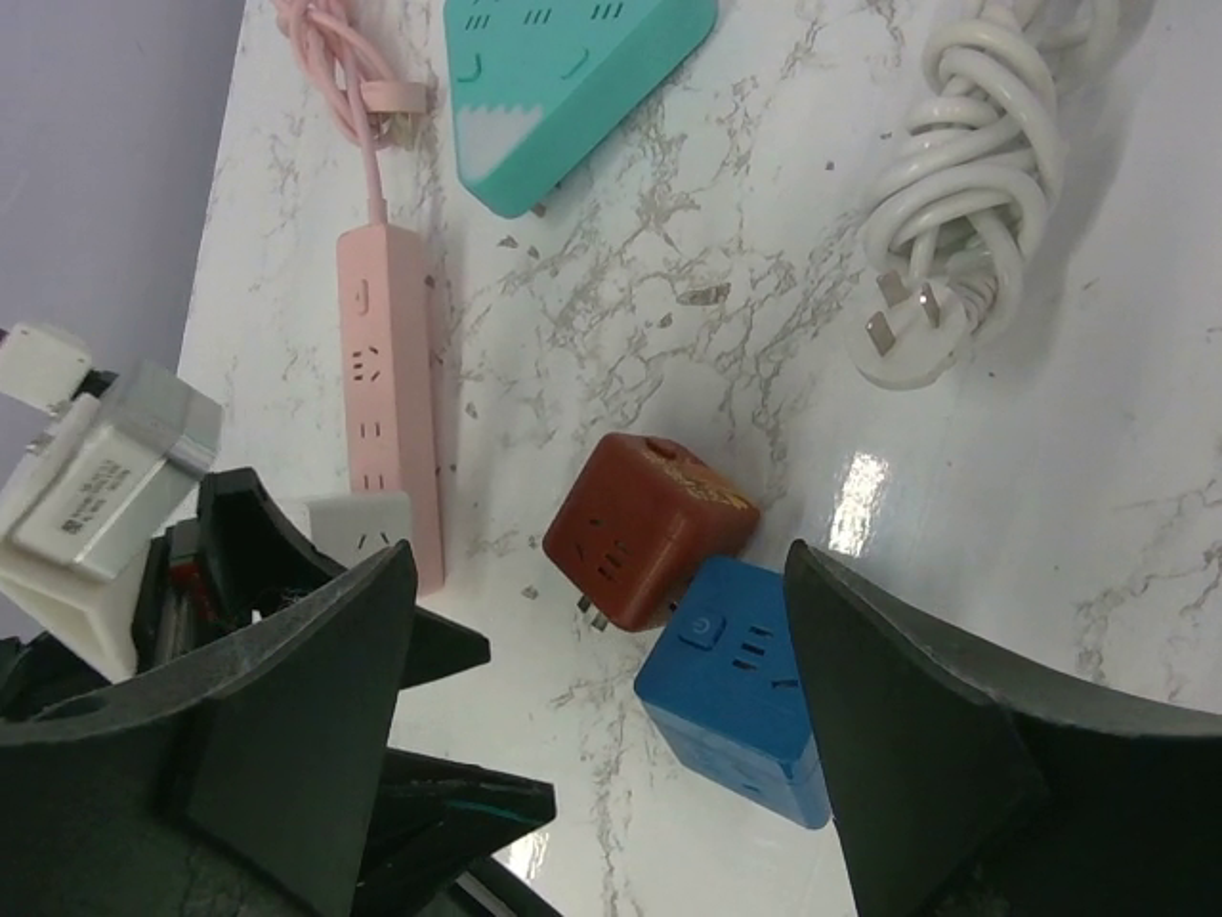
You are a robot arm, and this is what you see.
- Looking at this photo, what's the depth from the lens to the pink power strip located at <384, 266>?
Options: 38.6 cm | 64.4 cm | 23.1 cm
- 38.6 cm
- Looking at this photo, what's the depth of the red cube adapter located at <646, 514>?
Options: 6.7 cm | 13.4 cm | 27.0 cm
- 27.0 cm
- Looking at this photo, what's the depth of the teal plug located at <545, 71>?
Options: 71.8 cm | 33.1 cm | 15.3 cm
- 33.1 cm
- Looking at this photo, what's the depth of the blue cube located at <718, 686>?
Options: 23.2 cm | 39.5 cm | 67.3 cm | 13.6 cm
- 23.2 cm
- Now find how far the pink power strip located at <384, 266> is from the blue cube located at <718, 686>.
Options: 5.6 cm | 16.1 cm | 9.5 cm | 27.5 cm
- 27.5 cm
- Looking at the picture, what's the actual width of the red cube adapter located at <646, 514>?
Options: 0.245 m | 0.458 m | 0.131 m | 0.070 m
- 0.070 m
